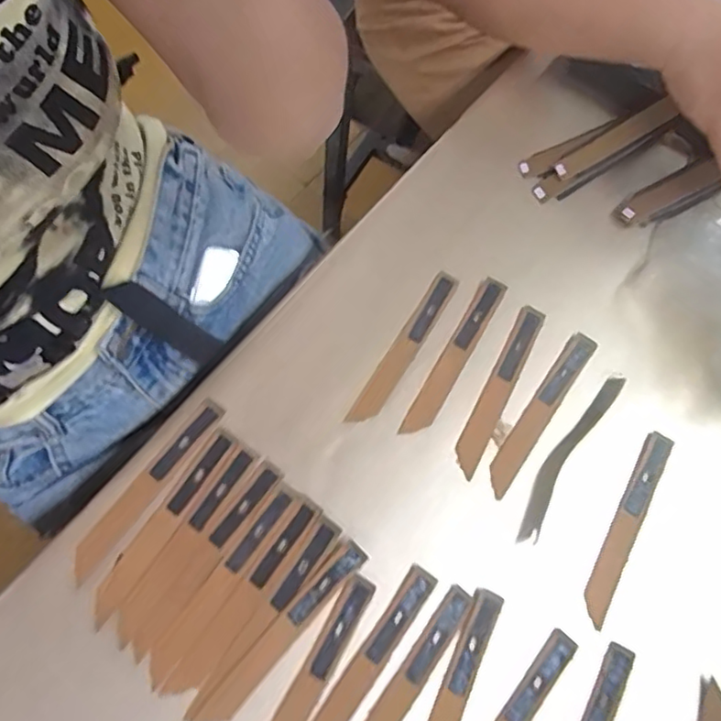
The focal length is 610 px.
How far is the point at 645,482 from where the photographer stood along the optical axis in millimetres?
392

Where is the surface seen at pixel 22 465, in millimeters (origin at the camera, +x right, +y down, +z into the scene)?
(-246, 76, 442)

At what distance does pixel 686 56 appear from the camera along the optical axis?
0.381 meters

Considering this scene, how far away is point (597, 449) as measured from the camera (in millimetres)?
397

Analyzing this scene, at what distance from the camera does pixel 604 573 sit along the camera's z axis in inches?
14.76

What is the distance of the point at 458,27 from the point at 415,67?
0.232ft

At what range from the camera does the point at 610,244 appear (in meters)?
0.446

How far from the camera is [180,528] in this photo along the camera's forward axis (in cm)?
36.7

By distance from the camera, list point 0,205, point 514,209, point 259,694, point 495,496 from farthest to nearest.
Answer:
1. point 514,209
2. point 495,496
3. point 259,694
4. point 0,205

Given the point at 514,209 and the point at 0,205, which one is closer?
the point at 0,205

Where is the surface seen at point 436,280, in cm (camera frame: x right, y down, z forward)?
(5.3, -5.6, 42.6)

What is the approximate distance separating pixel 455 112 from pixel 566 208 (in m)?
0.267

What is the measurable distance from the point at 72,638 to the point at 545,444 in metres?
0.302

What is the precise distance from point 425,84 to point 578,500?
0.480 m

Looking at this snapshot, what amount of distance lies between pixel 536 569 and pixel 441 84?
1.654 ft

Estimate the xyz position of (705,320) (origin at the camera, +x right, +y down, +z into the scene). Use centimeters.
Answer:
(23.4, -2.8, 41.7)

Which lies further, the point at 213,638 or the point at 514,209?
the point at 514,209

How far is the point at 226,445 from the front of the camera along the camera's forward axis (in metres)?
0.385

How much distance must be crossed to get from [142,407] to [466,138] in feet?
1.063

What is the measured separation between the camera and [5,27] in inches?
7.92

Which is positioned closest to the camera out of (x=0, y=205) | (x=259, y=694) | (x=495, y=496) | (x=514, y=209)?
(x=0, y=205)

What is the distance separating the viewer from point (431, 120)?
0.689 meters

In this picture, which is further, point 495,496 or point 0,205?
point 495,496
